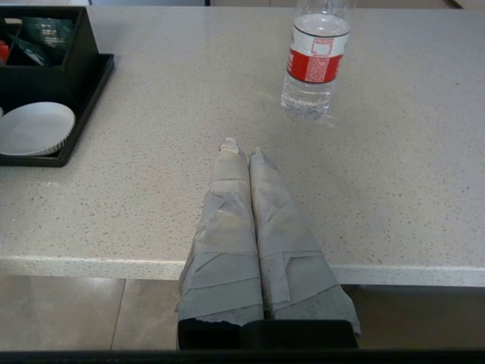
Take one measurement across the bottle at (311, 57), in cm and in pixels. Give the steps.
True size ≈ 6.2 cm
Edge pixels: (289, 54), (340, 62)
Apparent size = √((340 − 289)² + (62 − 54)²) = 52 px
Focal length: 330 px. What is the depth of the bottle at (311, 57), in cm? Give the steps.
Depth = focal length × true size ÷ apparent size = 330 × 6.2 ÷ 52 = 39.3 cm
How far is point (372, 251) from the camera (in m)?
0.319
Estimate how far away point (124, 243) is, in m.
0.323
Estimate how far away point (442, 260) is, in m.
0.312
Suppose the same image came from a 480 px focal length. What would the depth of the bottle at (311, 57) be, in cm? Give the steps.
Depth = focal length × true size ÷ apparent size = 480 × 6.2 ÷ 52 = 57.2 cm
